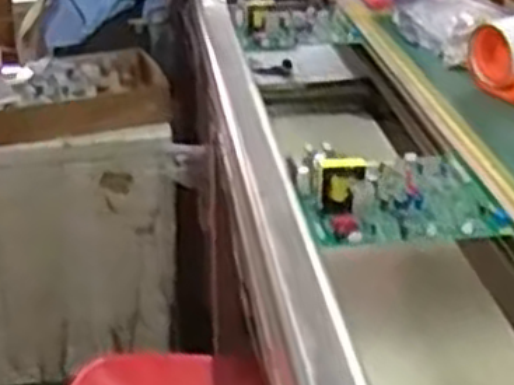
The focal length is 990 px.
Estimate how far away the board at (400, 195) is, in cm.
95.5
